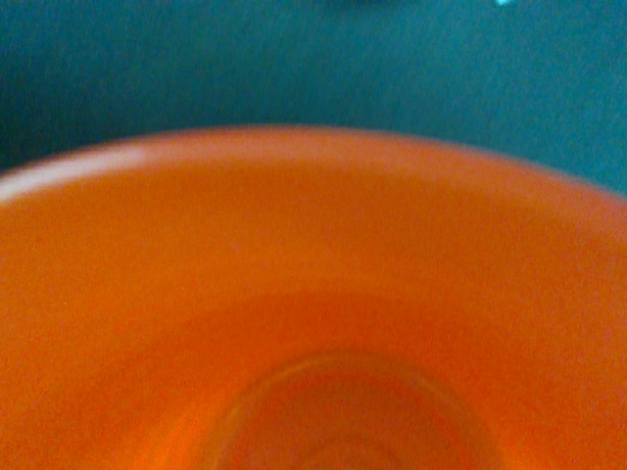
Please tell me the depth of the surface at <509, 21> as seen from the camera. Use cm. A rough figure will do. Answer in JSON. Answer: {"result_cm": 16}
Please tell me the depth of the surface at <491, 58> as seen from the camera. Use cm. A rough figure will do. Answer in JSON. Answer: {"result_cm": 16}
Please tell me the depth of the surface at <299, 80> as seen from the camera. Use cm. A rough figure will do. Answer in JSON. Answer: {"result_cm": 16}
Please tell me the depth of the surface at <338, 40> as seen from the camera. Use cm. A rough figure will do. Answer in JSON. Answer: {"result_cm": 16}
